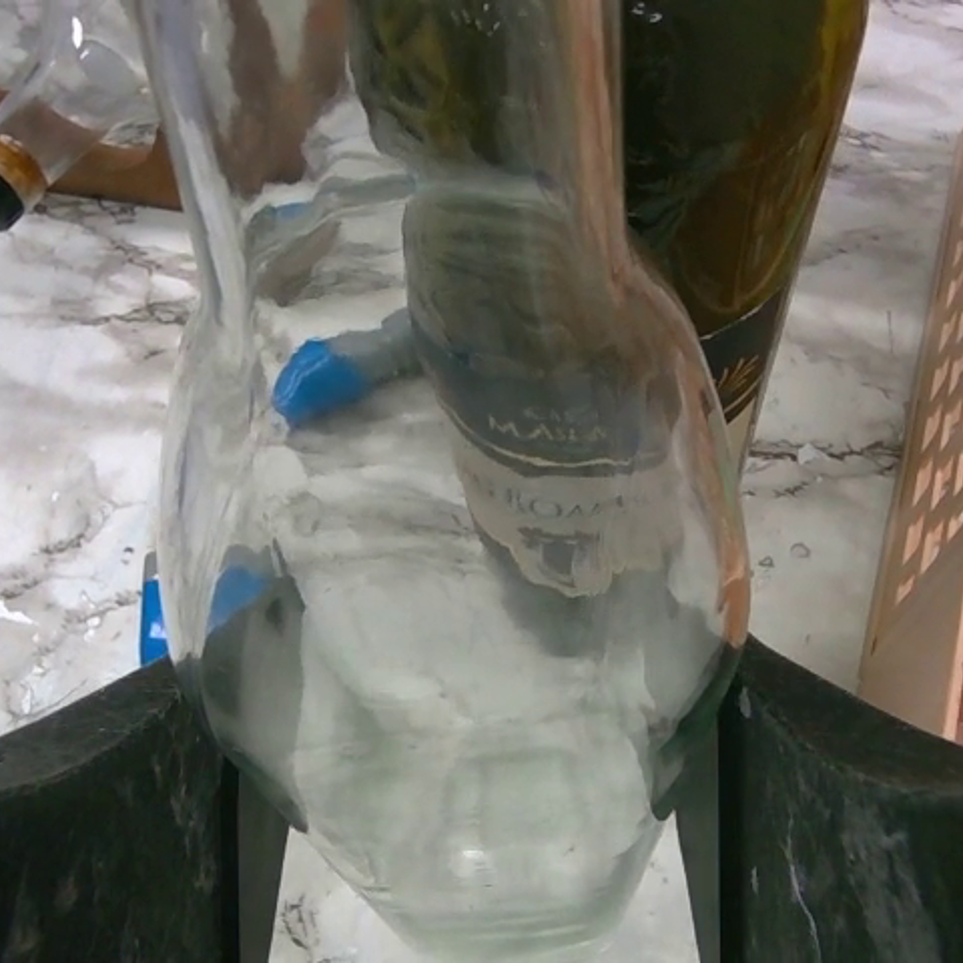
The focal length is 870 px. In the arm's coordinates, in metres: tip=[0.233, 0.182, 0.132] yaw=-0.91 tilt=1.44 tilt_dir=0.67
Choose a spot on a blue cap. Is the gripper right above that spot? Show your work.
Blue cap: pixel (317, 400)
Going straight down, the gripper lands at: (489, 597)
Offset right in the image ≈ -0.007 m
Offset up in the image ≈ -0.014 m, after correcting for the viewing angle (in raw pixels, the point is above the landing spot)
Image right, in the arm's axes = (cos(yaw), sin(yaw)) = (cos(-0.91), sin(-0.91)) = (0.614, -0.790)
Image up, in the arm's axes = (-sin(yaw), cos(yaw)) = (0.790, 0.614)
Move = offset right * image right + offset up * image up = -0.007 * (0.614, -0.790) + (-0.014) * (0.790, 0.614) = (-0.015, -0.003) m
Goal = tip + move = (0.233, 0.182) + (-0.015, -0.003) = (0.218, 0.179) m
Length of the move = sqrt((-0.015)^2 + (-0.003)^2) = 0.015 m
Lined up (within 0.02 m)? 0.015 < 0.02, so yes
